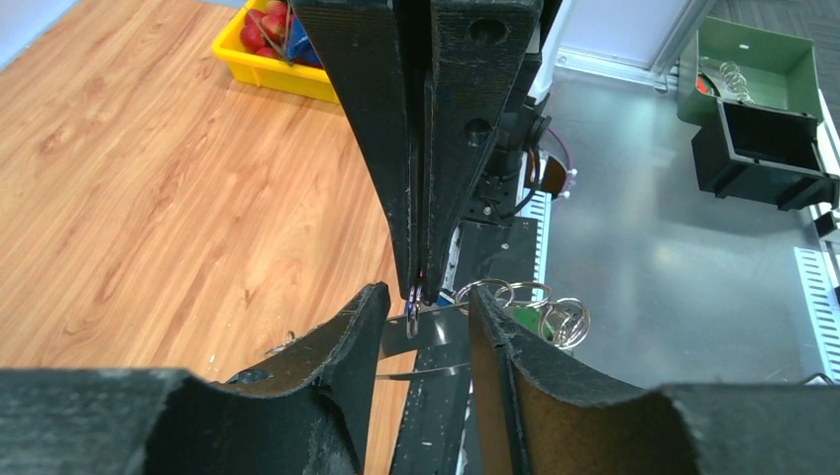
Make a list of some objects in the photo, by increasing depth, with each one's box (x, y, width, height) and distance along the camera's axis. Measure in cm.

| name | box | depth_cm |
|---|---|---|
| red apple | [240, 24, 26, 28] | 62.8 |
| black plastic bin | [692, 100, 148, 111] | 65.0 |
| green plastic bin | [678, 18, 145, 108] | 74.4 |

